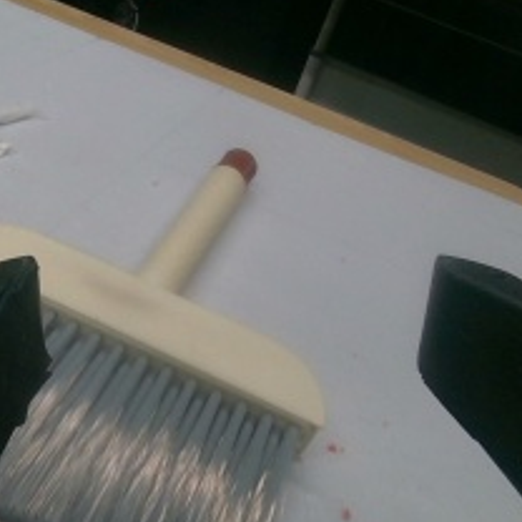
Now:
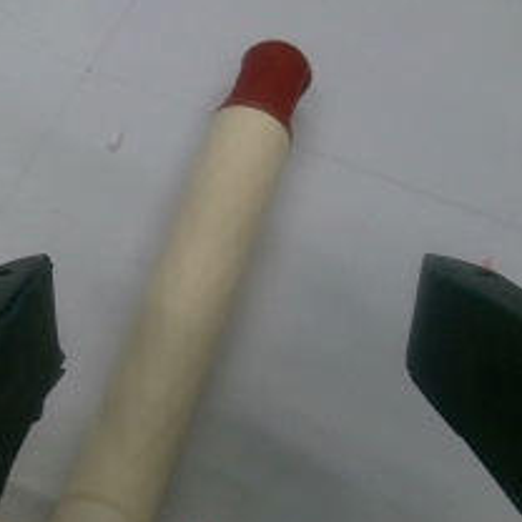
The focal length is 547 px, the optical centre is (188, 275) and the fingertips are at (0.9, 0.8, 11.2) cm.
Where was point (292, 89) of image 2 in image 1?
[249, 167]
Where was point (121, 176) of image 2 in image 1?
[158, 195]
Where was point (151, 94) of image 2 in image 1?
[175, 166]
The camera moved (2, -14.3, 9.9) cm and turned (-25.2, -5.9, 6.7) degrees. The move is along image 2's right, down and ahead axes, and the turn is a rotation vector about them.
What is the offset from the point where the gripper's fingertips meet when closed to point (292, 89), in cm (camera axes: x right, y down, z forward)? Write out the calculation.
Match in image 1: (249, 167)
Lens distortion: small
Without the rotation = (249, 167) rotated by (25.2, 5.9, -6.7) degrees = (295, -145)
Disparity in y = -145 − 89 = -234 px
Pixels from centre = -145 − 275 = -420 px
Depth = (focal length × move down − pixels from centre × move ahead) ÷ disparity = (547 × (-14.3) − (-420) × 9.9) ÷ (-234) = (-7822.1 − (-4158)) ÷ (-234) = -3664.1 ÷ (-234) = 15.7 cm
Right of the camera = (x − centre x) × depth ÷ focal length = (292 − 188) × 15.7 ÷ 547 = 3.0 cm
Down from the camera = (y − centre y) × depth ÷ focal length = (89 − 275) × 15.7 ÷ 547 = -5.3 cm
From the fingertips = (right, down, depth) − fingertips = (3.0, -5.3, 15.7) − (0.9, 0.8, 11.2) = (2.1, -6.1, 4.5) cm
Between the fingers? no
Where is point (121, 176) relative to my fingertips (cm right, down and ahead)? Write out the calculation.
Match in image 1: (158, 195)
Lens distortion: small
Without the rotation = (158, 195) rotated by (25.2, 5.9, -6.7) degrees = (188, -85)
Disparity in y = -85 − 176 = -261 px
Pixels from centre = -85 − 275 = -360 px
Depth = (focal length × move down − pixels from centre × move ahead) ÷ disparity = (547 × (-14.3) − (-360) × 9.9) ÷ (-261) = (-7822.1 − (-3564)) ÷ (-261) = -4258.1 ÷ (-261) = 16.3 cm
Right of the camera = (x − centre x) × depth ÷ focal length = (121 − 188) × 16.3 ÷ 547 = -2.0 cm
Down from the camera = (y − centre y) × depth ÷ focal length = (176 − 275) × 16.3 ÷ 547 = -3.0 cm
From the fingertips = (right, down, depth) − fingertips = (-2.0, -3.0, 16.3) − (0.9, 0.8, 11.2) = (-2.9, -3.8, 5.1) cm
Between the fingers? no
